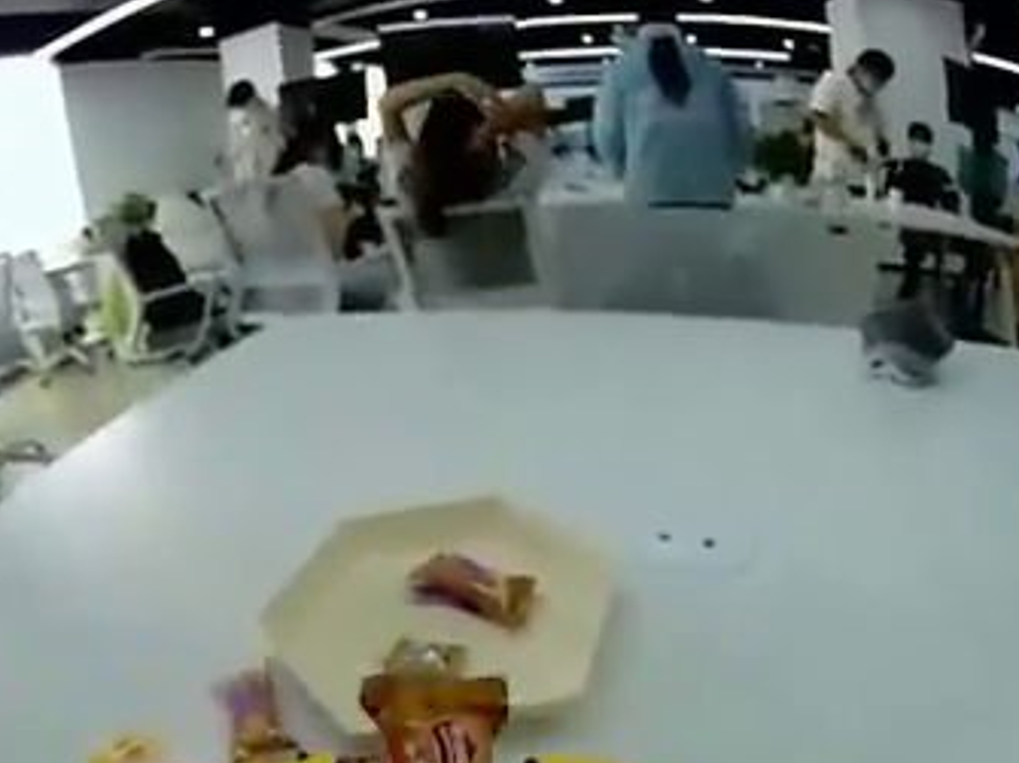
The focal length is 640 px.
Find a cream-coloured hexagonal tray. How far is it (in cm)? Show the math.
Position in the image: (345, 606)
Edge pixels: (267, 635), (614, 590)
Apparent size = sqrt((614 - 267)**2 + (635 - 590)**2) = 350 px
True size ~ 21.1 cm
Depth = focal length * true size / apparent size = 640 * 21.1 / 350 = 38.6 cm
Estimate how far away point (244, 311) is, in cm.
224.7
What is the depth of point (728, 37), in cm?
518.6
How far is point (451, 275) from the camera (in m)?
1.867
